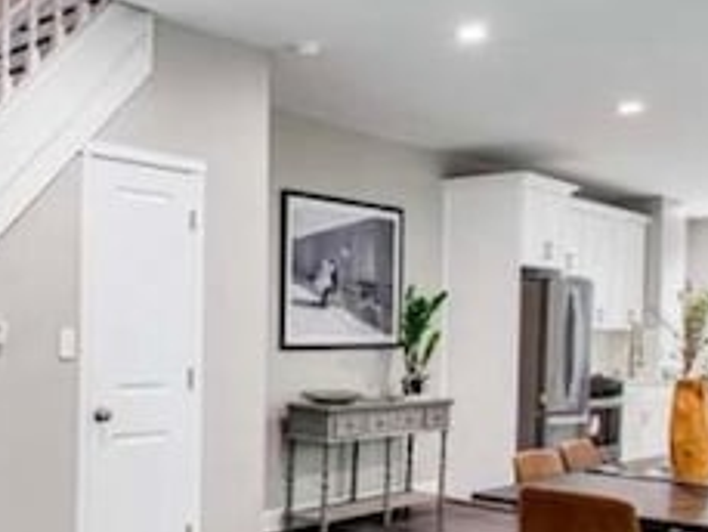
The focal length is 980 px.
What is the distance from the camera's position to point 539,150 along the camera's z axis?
7.95m

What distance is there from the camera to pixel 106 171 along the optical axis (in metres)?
4.14

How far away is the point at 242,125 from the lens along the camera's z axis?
191 inches

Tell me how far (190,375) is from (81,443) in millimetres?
693

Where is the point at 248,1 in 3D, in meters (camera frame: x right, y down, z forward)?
(-0.46, -1.10, 4.21)

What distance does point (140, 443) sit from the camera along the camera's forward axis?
4255 mm

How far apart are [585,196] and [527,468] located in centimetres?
618

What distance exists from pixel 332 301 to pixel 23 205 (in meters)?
3.17

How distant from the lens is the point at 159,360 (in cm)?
437

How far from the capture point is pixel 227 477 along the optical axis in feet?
15.5

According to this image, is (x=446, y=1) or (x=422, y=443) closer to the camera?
(x=446, y=1)

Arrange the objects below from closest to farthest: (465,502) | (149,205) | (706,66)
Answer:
(149,205)
(706,66)
(465,502)

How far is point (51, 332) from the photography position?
153 inches

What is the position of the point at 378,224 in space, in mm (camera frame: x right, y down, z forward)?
(131, -282, 7165)

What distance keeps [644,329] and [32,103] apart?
25.8ft

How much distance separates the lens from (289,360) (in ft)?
20.7

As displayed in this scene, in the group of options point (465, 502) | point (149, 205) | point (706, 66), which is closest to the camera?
point (149, 205)

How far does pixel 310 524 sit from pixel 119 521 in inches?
90.4

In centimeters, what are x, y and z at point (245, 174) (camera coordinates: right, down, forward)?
(-55, -44, 487)

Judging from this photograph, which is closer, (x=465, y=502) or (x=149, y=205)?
(x=149, y=205)

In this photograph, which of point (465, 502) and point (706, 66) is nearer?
point (706, 66)

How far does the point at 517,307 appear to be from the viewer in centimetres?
761

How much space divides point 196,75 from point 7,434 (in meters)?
1.90
